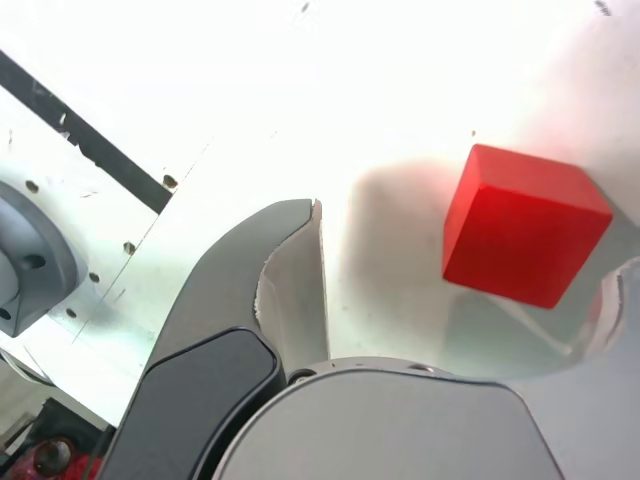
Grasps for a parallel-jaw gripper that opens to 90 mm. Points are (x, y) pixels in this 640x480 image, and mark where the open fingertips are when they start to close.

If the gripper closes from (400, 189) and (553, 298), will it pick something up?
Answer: Yes

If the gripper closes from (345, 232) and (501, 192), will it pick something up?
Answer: No

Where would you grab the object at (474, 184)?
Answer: [[430, 238], [611, 185]]

